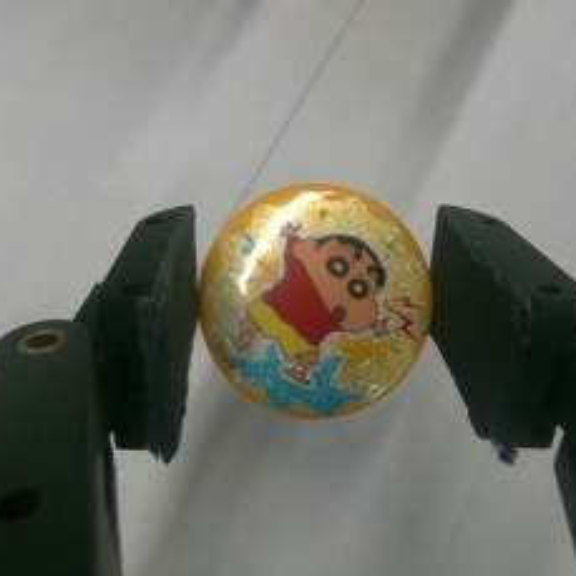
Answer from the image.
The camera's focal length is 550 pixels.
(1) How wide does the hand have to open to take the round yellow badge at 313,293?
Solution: Roughly 40 millimeters
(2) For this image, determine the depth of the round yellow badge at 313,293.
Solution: Roughly 93 millimeters
